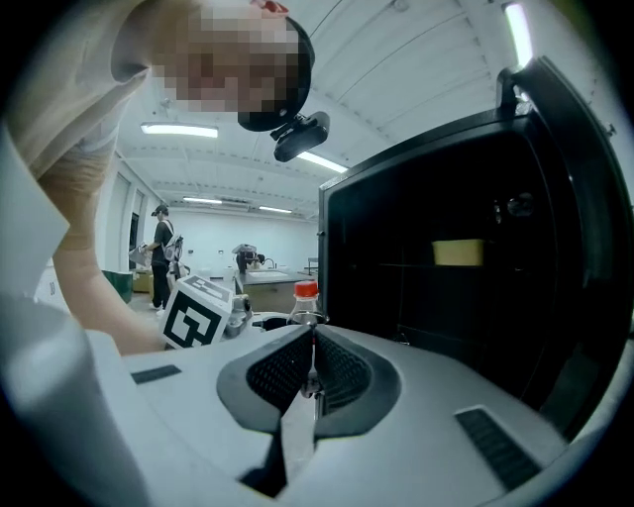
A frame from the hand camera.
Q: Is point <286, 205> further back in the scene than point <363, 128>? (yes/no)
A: Yes.
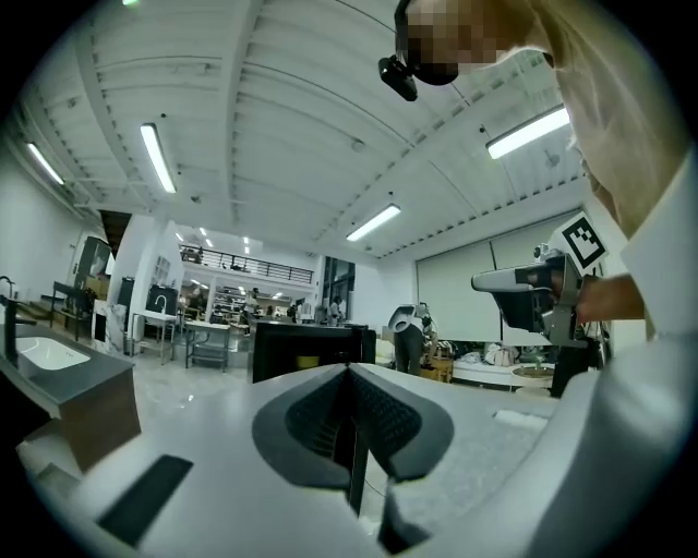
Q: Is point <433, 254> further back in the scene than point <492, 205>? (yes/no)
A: Yes.
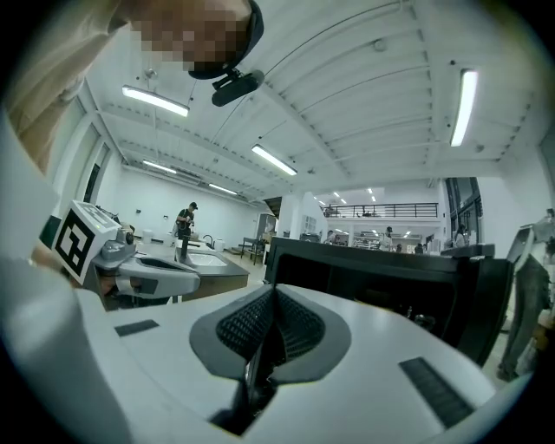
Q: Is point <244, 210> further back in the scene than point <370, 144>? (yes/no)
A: Yes.
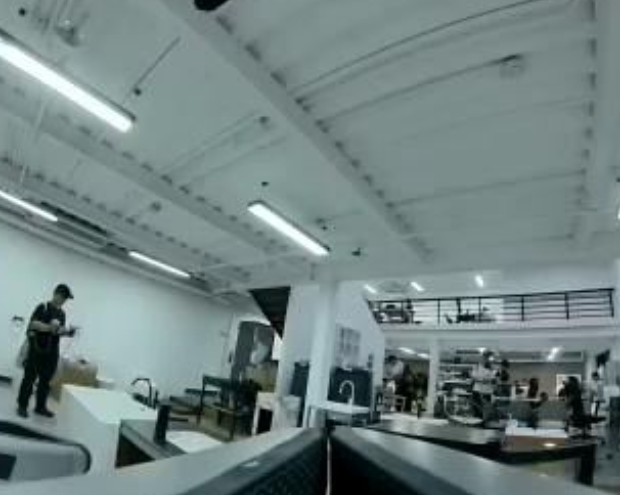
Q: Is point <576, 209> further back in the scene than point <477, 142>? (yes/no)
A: Yes.
